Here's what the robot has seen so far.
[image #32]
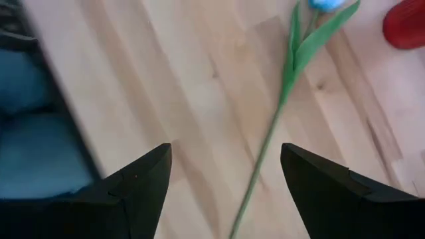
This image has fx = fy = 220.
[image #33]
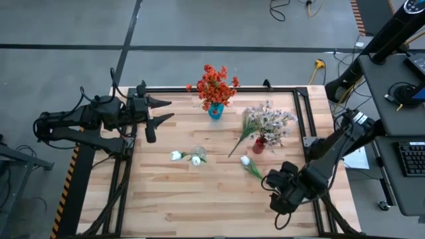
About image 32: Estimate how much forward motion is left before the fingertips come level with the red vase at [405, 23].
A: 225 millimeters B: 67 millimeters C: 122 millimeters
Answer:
C
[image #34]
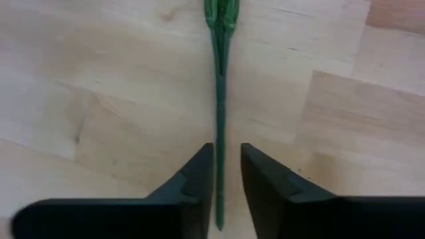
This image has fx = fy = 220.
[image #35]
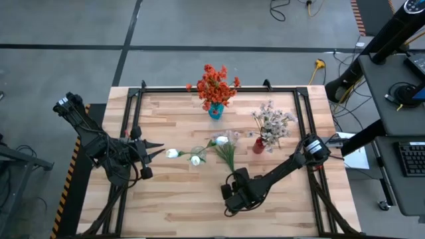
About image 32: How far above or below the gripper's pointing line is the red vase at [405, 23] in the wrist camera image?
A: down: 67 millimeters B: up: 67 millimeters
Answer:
B
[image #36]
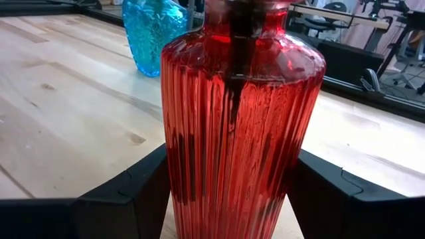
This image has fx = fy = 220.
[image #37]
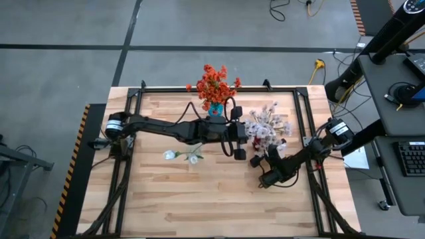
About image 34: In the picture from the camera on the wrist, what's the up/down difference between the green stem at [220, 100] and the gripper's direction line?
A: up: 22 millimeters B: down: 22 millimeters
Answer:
A
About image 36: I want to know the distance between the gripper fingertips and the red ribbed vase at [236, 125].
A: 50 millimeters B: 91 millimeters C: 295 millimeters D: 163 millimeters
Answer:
A
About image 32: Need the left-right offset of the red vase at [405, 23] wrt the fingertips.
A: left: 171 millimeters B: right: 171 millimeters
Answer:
B
